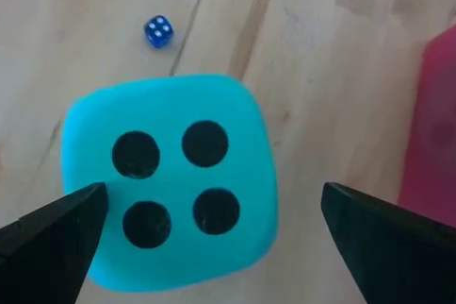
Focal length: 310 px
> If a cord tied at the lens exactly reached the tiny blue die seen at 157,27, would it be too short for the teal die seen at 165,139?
no
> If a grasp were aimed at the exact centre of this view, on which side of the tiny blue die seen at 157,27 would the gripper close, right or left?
right
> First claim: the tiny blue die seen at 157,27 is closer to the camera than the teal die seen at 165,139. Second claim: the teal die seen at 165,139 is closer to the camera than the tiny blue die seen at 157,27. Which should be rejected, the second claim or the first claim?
the first claim
